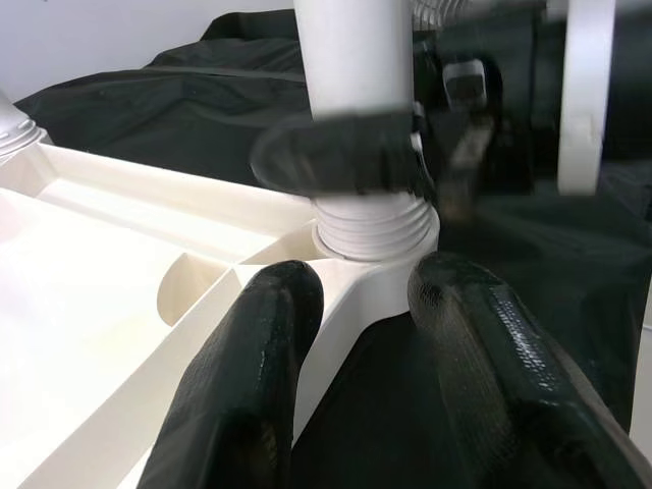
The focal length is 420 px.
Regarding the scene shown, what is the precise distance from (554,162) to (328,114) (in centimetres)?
7.3

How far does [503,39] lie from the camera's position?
0.374 feet

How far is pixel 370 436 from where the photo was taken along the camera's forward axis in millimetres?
168

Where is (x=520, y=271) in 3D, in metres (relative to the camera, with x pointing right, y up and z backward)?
(0.100, -0.015, -0.220)

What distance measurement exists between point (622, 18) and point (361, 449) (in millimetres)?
160

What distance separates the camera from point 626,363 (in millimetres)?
178

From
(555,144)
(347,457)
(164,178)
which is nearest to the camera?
(555,144)

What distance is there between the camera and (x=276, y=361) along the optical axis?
0.064 meters

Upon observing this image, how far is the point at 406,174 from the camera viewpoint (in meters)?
0.130

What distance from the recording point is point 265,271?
0.088 m

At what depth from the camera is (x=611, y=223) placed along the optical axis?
0.772 feet

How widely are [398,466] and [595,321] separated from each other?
0.374ft

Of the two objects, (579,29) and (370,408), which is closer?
(579,29)

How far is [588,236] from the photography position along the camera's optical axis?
0.758 ft

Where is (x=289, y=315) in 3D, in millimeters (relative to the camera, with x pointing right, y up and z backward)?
(-7, -13, -73)

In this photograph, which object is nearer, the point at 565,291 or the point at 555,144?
the point at 555,144

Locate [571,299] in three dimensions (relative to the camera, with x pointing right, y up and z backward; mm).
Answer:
(118, -28, -204)

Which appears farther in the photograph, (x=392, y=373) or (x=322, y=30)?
(x=392, y=373)

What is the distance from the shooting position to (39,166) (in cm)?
31.4

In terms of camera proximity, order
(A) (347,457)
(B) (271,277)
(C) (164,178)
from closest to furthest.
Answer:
(B) (271,277) → (A) (347,457) → (C) (164,178)

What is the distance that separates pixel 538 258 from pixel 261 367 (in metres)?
0.205

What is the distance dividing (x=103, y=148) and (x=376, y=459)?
14.16 inches
